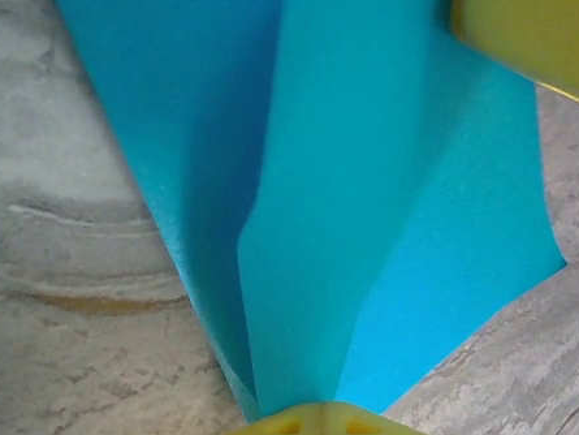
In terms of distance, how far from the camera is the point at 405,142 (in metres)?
0.097

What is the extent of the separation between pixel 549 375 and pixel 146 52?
0.156 metres

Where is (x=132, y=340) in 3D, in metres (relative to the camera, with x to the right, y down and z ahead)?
(-0.023, 0.018, 0.075)

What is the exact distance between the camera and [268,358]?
0.295 ft

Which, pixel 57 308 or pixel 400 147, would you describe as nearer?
pixel 57 308

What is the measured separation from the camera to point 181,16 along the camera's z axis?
0.069 m

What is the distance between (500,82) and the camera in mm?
110

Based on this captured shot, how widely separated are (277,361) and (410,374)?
4.0 cm

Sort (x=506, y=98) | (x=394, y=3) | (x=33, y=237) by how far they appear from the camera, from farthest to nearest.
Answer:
(x=506, y=98) → (x=394, y=3) → (x=33, y=237)

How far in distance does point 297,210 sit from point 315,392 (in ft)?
0.121

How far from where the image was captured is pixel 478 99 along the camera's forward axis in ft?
0.351

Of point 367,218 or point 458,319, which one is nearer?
point 367,218

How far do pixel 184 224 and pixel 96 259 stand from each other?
0.013 metres

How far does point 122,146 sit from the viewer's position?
69 mm

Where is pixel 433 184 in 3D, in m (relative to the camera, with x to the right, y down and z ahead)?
(0.030, -0.007, 0.106)

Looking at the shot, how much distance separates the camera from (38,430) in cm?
7.0

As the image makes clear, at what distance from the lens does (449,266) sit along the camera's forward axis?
0.378ft

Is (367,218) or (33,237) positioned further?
(367,218)

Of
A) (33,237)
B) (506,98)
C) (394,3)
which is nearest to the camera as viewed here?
(33,237)

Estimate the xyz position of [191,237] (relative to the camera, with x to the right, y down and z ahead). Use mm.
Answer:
(-15, 3, 77)

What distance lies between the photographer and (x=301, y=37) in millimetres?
80

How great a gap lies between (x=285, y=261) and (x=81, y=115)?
1.55 inches
